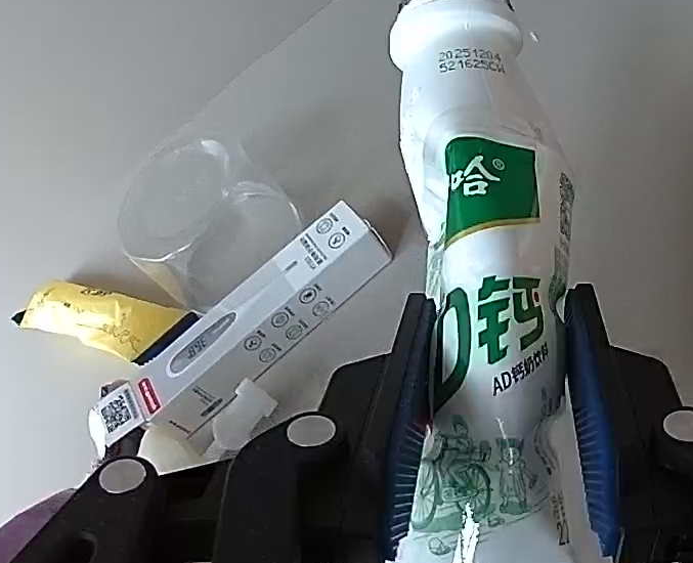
Point 162,97 vs point 452,312, which is nearer the lens? Answer: Looking at point 162,97 and point 452,312, what sits nearer the lens is point 452,312.
What's farther from the viewpoint: point 93,191 or point 442,438? Answer: In terms of distance to the camera, between point 93,191 and point 442,438 the larger belongs to point 93,191.
quick q: point 185,318 under 80 centimetres from the cam? Answer: Yes
Depth order question: does point 449,391 come after point 161,55 going away from the camera? Answer: No
